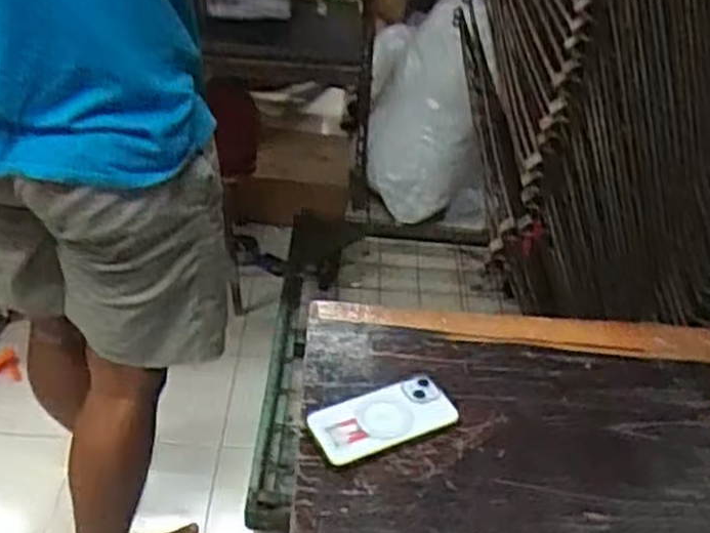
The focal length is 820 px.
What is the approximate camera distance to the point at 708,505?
779mm

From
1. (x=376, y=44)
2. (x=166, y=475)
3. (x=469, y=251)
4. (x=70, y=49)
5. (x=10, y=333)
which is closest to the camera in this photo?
(x=70, y=49)

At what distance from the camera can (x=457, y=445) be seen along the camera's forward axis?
2.703 feet

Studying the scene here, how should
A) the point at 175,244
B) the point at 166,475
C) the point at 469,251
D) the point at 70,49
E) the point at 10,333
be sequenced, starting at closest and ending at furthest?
1. the point at 70,49
2. the point at 175,244
3. the point at 166,475
4. the point at 10,333
5. the point at 469,251

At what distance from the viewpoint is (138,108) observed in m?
0.985

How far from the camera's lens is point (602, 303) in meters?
1.225

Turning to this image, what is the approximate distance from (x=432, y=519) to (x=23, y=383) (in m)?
1.412

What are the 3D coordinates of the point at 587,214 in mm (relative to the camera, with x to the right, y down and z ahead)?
(320, -71, 1112)

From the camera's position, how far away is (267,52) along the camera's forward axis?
2472 millimetres

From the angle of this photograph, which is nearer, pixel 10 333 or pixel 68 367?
pixel 68 367

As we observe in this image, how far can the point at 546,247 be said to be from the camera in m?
1.176

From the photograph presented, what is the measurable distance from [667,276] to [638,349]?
27.0 centimetres

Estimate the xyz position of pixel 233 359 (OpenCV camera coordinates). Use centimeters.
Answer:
(-29.1, 22.2, 196.1)

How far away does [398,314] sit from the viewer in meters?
1.013

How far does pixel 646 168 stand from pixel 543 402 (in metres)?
0.391

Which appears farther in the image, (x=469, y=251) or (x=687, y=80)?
(x=469, y=251)

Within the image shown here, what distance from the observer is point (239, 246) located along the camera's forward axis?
241.0 cm

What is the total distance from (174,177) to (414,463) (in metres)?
0.493

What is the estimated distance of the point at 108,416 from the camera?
134.0 cm

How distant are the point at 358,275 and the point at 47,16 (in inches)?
63.61

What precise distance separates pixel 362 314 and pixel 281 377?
0.930 m

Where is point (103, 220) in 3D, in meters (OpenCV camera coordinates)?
(-0.317, -0.057, 1.046)

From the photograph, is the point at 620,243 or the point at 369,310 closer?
the point at 369,310
